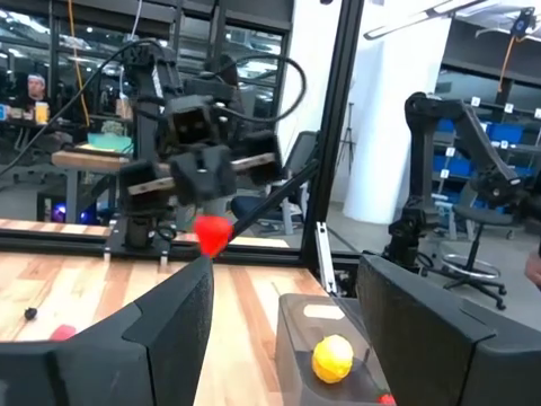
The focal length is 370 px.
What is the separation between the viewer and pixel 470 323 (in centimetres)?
6.6

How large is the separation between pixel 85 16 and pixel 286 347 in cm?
452.4

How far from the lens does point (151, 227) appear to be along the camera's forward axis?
72.0 cm

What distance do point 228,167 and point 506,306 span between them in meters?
3.583

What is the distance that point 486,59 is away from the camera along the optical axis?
16.742 feet

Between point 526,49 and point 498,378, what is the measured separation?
21.245 ft

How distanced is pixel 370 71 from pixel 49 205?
3.939 m

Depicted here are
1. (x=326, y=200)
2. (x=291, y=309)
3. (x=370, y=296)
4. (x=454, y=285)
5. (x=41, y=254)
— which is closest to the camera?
(x=370, y=296)

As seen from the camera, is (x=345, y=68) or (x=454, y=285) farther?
(x=454, y=285)

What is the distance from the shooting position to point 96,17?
385.2 cm

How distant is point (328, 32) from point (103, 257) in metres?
4.685

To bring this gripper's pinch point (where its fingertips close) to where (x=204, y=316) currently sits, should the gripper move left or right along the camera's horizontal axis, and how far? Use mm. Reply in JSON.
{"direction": "left", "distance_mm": 20}

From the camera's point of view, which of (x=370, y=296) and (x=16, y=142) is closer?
(x=370, y=296)

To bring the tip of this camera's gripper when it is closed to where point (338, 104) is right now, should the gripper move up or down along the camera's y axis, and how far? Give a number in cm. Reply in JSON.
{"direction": "up", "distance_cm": 22.0}

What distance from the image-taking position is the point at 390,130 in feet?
15.014

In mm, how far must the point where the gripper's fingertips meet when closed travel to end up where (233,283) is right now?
595

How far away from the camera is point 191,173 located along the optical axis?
382 mm

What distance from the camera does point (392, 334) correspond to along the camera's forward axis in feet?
0.279

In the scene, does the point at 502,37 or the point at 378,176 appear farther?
the point at 502,37

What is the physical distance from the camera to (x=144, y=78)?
2.156 ft

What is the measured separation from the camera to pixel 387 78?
4474 mm

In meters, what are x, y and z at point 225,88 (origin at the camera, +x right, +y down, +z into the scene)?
(-0.058, -0.148, 0.469)

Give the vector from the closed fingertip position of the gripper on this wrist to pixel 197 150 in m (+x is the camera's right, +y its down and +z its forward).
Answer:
(-0.086, -0.079, 0.298)

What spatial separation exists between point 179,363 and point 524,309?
388.3 cm

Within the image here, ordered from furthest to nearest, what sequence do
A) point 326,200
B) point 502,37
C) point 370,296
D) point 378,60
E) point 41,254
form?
point 502,37, point 378,60, point 326,200, point 41,254, point 370,296

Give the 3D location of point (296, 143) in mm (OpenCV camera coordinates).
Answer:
(200, -458, 2848)

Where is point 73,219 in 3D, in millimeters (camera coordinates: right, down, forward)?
(-1094, 90, 1959)
